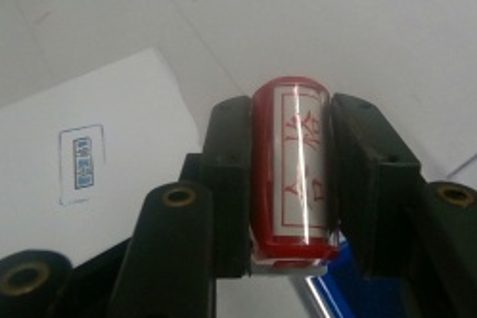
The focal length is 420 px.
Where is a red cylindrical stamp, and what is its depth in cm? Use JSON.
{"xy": [292, 230], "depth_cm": 8.3}
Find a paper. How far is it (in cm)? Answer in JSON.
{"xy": [33, 179], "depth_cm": 21.4}
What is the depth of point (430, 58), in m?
0.27
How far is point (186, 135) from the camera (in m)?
0.23
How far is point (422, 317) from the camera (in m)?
0.07
